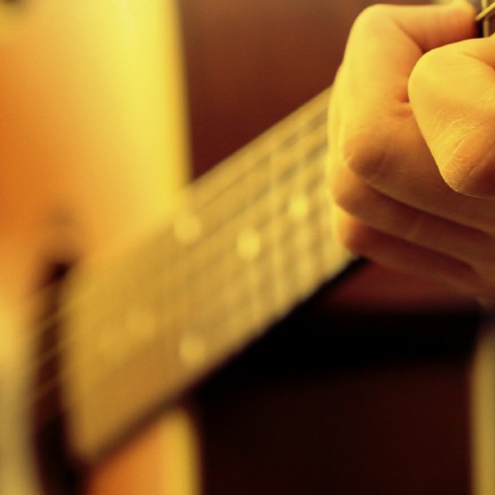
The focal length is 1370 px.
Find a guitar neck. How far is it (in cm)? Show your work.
Position in the image: (199, 281)
Edge pixels: (68, 428), (326, 143)
Size in the image = √((326 - 68)² + (428 - 143)²) = 384 px
True size ≈ 14.0 cm
Distance = focal length · true size / size in the image = 1370 · 14.0 / 384 = 49.9 cm
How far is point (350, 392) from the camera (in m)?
0.534
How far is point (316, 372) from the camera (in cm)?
52.9
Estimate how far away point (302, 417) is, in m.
0.539
